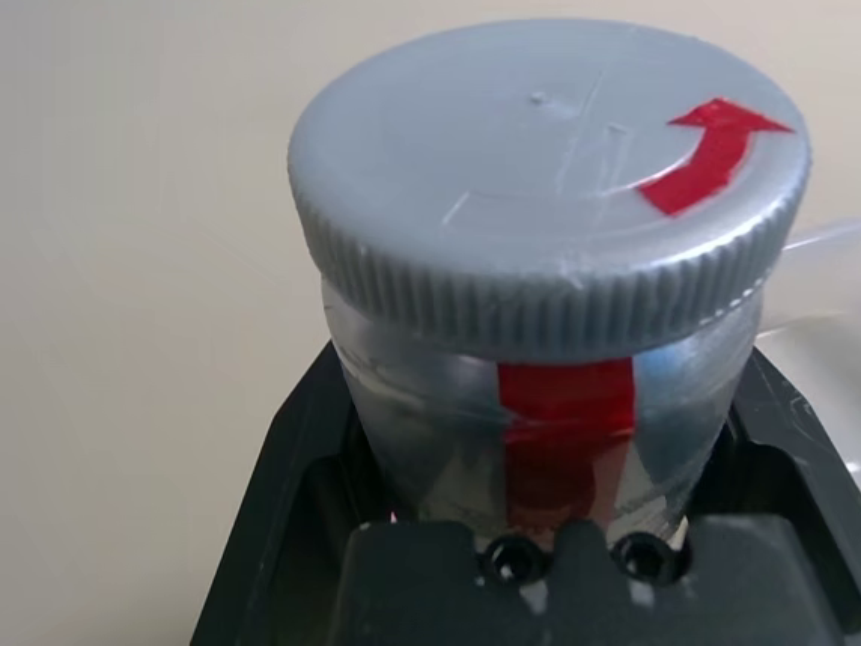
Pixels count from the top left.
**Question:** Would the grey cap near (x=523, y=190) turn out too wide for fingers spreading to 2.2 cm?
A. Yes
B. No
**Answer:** A

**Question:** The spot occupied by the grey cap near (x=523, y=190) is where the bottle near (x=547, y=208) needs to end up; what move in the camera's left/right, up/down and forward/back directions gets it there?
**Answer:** 0.2 cm to the left, 0.2 cm up, 0.2 cm forward

